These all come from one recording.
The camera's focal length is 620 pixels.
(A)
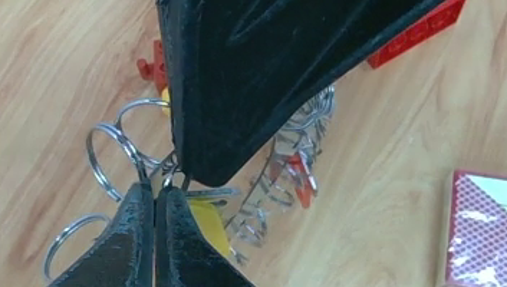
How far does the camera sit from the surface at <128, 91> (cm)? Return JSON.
{"result_cm": 41.3}

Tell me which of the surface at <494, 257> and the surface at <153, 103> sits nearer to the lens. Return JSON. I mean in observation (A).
{"result": "surface at <494, 257>"}

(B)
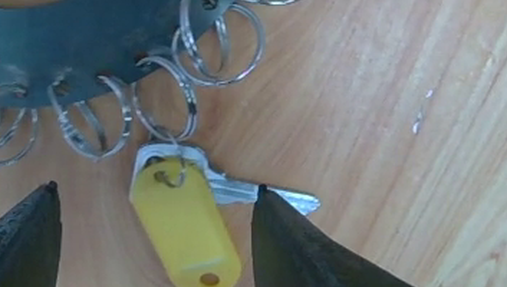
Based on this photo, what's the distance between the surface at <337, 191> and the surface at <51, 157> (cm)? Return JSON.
{"result_cm": 8.2}

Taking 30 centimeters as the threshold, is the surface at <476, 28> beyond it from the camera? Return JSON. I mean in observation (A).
{"result": true}

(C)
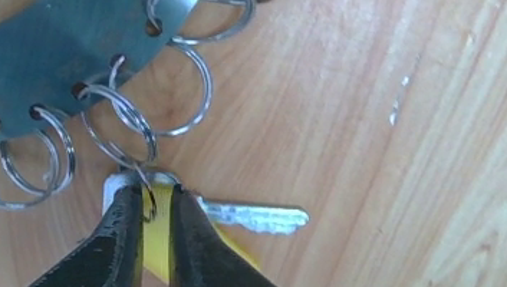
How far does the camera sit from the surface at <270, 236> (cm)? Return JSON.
{"result_cm": 17.0}

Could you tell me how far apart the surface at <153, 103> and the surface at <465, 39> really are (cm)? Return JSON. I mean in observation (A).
{"result_cm": 20.4}

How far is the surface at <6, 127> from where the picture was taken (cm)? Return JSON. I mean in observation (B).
{"result_cm": 16.8}

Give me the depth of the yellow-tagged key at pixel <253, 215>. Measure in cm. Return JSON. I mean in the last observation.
{"result_cm": 16.5}

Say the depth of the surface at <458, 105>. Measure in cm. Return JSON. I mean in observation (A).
{"result_cm": 39.9}

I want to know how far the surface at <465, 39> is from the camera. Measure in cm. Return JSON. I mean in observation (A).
{"result_cm": 41.7}

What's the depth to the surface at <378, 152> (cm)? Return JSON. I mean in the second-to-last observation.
{"result_cm": 17.7}

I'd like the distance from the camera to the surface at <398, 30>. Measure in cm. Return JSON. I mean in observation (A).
{"result_cm": 12.8}

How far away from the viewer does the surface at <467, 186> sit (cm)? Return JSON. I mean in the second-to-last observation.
{"result_cm": 18.3}

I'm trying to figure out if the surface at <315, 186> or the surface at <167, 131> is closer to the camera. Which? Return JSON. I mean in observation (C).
{"result": "surface at <167, 131>"}

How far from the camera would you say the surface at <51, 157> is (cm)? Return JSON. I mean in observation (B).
{"result_cm": 17.3}

